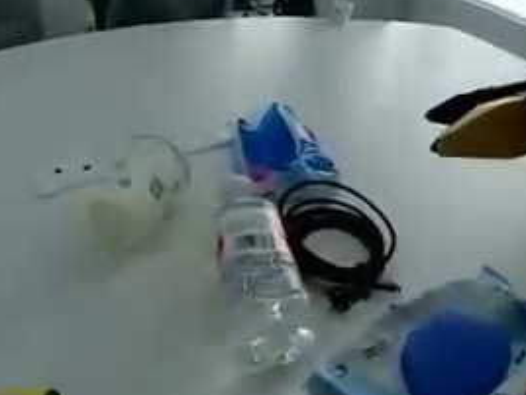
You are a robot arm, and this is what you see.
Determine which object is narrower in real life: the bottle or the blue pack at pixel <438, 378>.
bottle
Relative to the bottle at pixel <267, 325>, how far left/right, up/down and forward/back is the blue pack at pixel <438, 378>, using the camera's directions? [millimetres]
right: 119, then down: 47, then forward: 11
